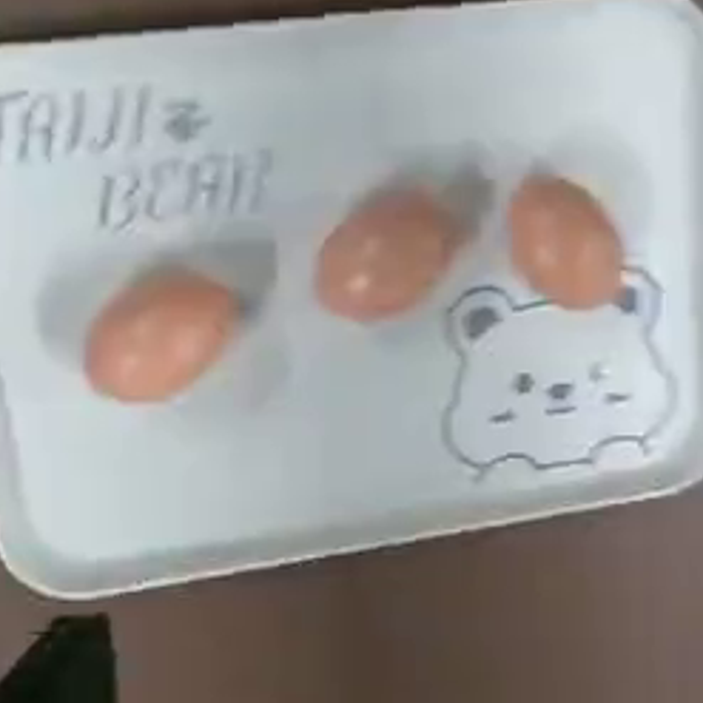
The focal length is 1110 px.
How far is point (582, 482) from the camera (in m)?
0.488
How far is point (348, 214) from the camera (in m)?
0.439
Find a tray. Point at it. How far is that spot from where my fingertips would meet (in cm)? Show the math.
Where the fingertips would meet: at (449, 616), depth ≈ 15.6 cm
Tray: at (27, 485), depth ≈ 43.8 cm
Ahead = object depth - fingertip depth = 43.8 - 15.6 = 28.2 cm
Right of the fingertips ≈ -18.4 cm
Down from the fingertips ≈ 4.7 cm
Straight-line distance = √(ahead² + right² + down²) = √(28.2² + (-18.4)² + 4.7²) = 34.0 cm
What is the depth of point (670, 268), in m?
0.472
